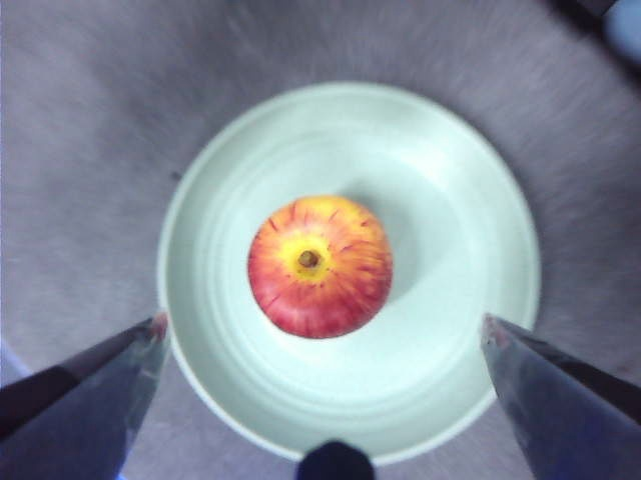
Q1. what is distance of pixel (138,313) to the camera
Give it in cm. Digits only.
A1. 27.3

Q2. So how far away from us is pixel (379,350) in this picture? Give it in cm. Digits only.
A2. 25.7

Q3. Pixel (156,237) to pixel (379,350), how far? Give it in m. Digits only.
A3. 0.148

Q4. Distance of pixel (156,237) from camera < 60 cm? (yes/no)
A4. Yes.

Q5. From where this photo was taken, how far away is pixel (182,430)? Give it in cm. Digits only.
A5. 7.4

